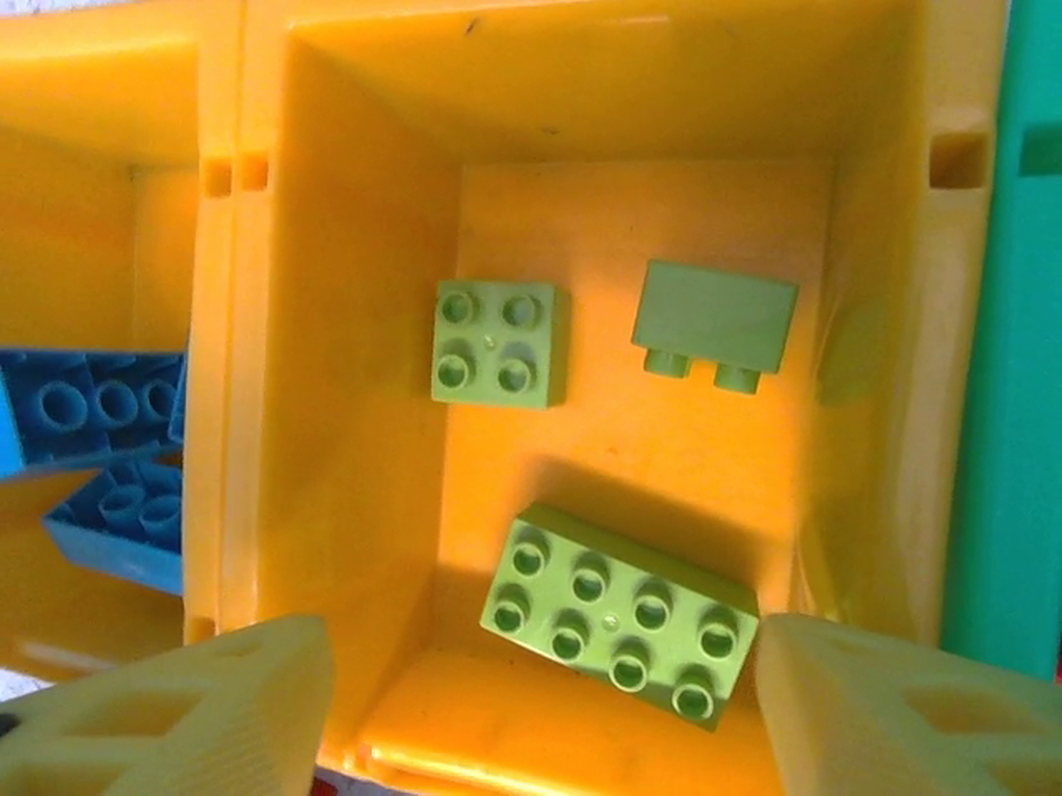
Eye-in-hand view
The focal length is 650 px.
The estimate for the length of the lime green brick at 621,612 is 6.3cm.
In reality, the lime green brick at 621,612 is 3.4cm wide.
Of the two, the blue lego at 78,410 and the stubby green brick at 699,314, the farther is the blue lego.
